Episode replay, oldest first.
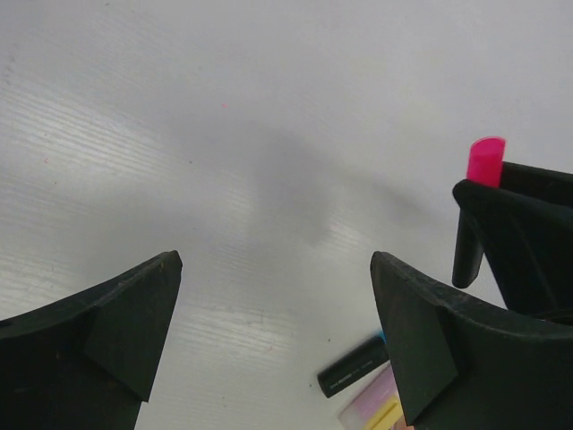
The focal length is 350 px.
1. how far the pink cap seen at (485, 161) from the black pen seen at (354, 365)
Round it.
Roughly 22 cm.
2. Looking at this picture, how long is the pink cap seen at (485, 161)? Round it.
Roughly 3 cm.
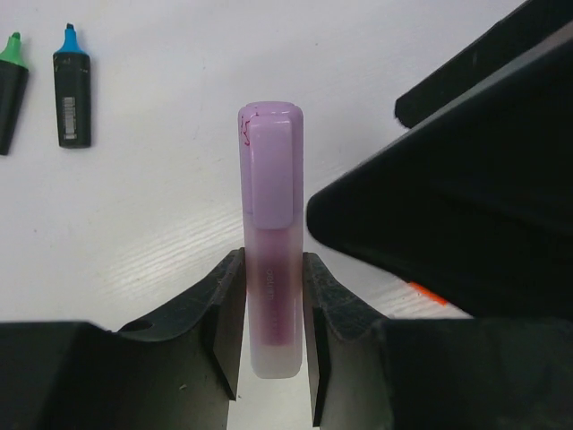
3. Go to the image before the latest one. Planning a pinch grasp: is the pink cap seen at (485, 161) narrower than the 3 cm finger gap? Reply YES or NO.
YES.
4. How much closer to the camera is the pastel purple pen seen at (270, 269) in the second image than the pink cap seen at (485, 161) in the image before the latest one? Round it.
5 cm.
